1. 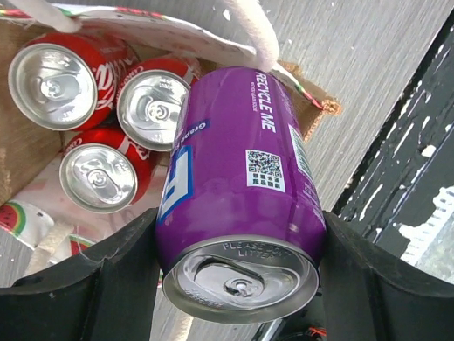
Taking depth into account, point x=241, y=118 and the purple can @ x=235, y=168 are 0.030 metres apart.
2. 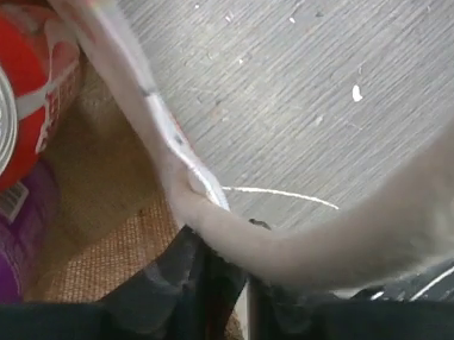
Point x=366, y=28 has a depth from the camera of 0.255 metres.
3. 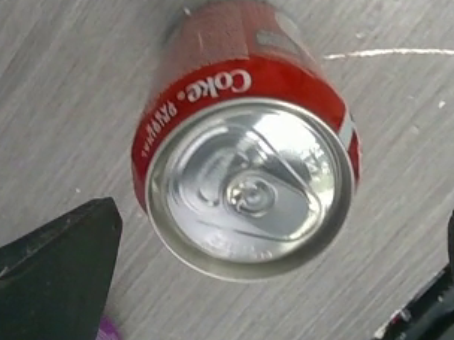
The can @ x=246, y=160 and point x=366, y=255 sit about 0.173 metres from each other.
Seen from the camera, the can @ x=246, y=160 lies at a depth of 0.149 metres.
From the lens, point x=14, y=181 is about 0.277 metres away.
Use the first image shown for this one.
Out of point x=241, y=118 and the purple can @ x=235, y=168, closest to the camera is the purple can @ x=235, y=168.
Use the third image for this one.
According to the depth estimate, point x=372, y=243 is 0.298 metres from the camera.
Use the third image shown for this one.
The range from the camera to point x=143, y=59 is 0.253 metres.
